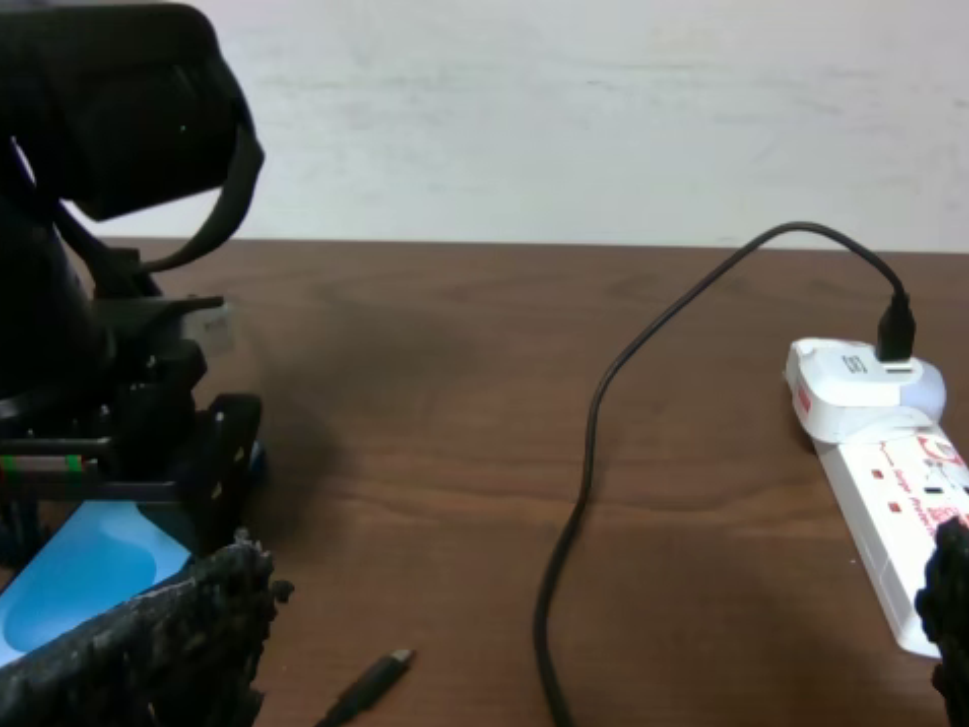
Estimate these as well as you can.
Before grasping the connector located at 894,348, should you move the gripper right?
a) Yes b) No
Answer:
a) Yes
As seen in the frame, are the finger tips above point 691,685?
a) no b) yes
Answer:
b) yes
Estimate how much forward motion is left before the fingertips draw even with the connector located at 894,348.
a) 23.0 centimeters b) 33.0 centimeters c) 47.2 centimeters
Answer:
a) 23.0 centimeters
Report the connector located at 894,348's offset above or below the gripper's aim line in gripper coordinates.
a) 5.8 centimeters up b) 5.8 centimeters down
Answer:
b) 5.8 centimeters down
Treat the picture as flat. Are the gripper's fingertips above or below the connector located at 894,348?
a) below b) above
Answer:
a) below
